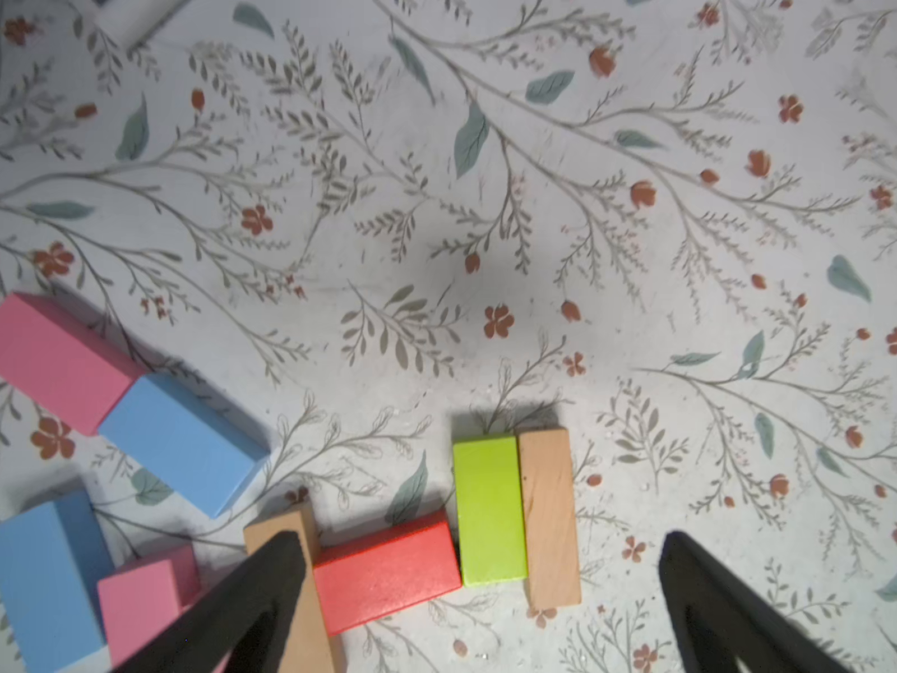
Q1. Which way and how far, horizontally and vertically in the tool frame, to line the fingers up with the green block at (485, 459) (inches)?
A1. Right 0.1 inches, then down 1.5 inches.

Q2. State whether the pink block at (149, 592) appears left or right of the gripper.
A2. Left.

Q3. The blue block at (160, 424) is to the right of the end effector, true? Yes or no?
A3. No.

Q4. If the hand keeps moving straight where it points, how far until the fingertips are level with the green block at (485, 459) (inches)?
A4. Roughly 2.7 inches.

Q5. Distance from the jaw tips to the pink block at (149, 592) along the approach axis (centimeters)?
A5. Roughly 3.2 centimeters.

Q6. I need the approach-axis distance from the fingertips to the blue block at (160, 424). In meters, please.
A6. Roughly 0.065 meters.

